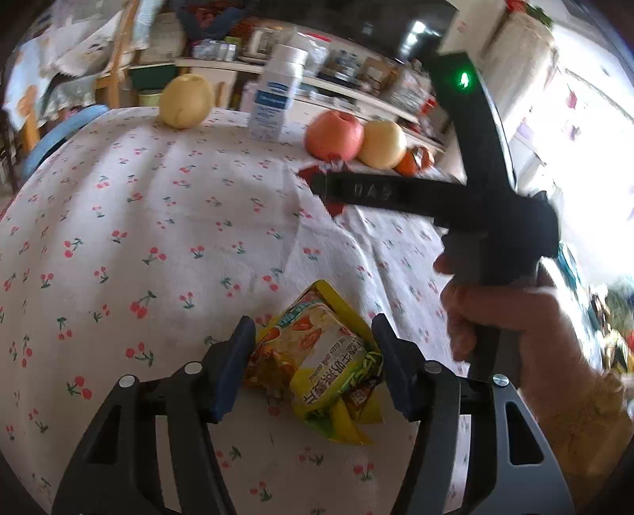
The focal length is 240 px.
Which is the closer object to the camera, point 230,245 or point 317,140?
point 230,245

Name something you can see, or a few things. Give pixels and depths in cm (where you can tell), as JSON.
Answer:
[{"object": "cherry-print tablecloth", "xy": [159, 237], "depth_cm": 14.7}, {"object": "crumpled yellow snack packet", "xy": [317, 365], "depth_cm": 9.1}, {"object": "red packet", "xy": [335, 207]}]

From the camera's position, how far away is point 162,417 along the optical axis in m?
0.081

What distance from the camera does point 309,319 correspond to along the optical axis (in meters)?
0.111

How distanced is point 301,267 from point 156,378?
12.1cm

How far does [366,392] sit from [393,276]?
0.127m

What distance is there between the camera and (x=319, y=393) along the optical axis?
0.084 meters

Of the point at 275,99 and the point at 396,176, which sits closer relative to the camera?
the point at 396,176

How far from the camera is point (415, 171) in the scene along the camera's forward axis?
1.200ft

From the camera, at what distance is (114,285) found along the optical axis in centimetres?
11.2

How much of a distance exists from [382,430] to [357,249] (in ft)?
0.467

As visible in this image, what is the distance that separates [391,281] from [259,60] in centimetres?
129.8

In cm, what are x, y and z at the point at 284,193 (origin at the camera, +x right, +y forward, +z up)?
(-2.7, 22.5, 6.2)

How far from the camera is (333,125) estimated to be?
26.5 centimetres

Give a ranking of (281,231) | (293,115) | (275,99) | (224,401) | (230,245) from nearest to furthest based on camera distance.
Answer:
(224,401)
(230,245)
(281,231)
(275,99)
(293,115)

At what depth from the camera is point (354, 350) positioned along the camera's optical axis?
0.096 meters

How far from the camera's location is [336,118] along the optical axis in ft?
0.866

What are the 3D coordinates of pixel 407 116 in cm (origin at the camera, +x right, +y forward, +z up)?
(58.9, 125.7, 89.9)
